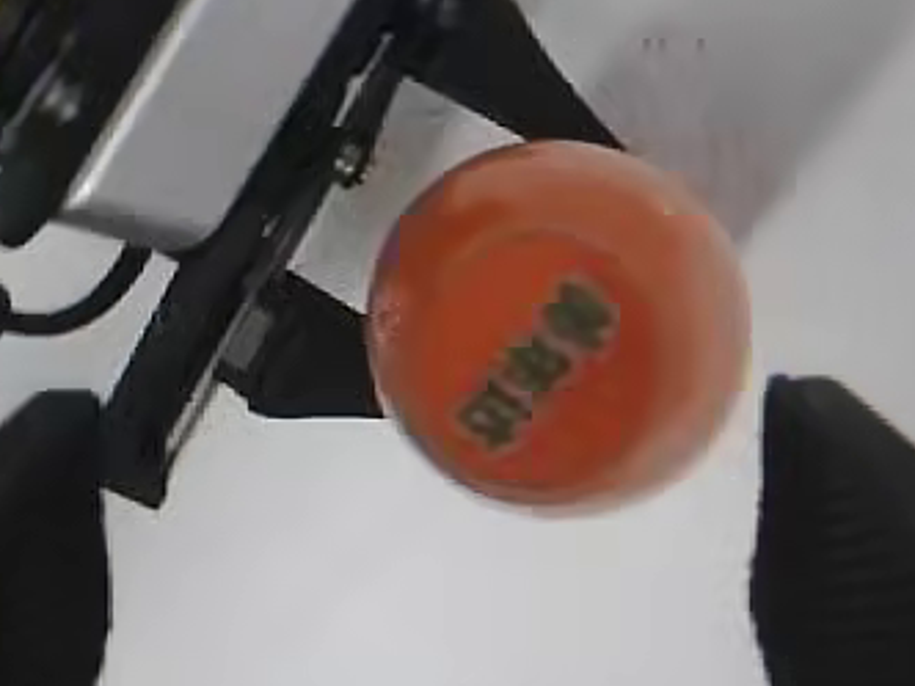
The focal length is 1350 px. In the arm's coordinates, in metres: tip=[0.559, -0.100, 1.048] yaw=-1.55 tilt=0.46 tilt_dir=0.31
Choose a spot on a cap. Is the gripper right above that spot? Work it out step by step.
Cap: pixel (560, 320)
Spot straight below the gripper: (474, 433)
Error right in the image: about 0.010 m
Error up in the image: about 0.013 m
Image right, in the arm's axes = (cos(yaw), sin(yaw)) = (cos(-1.55), sin(-1.55)) = (0.021, -1.000)
Image up, in the arm's axes = (-sin(yaw), cos(yaw)) = (1.000, 0.021)
Move = error right * image right + error up * image up = 0.010 * (0.021, -1.000) + 0.013 * (1.000, 0.021) = (0.013, -0.010) m
New position = tip + move = (0.559, -0.100) + (0.013, -0.010) = (0.572, -0.110) m
Length of the move = sqrt(0.013^2 + (-0.010)^2) = 0.016 m
Lined up (within 0.02 m)? 0.016 < 0.02, so yes
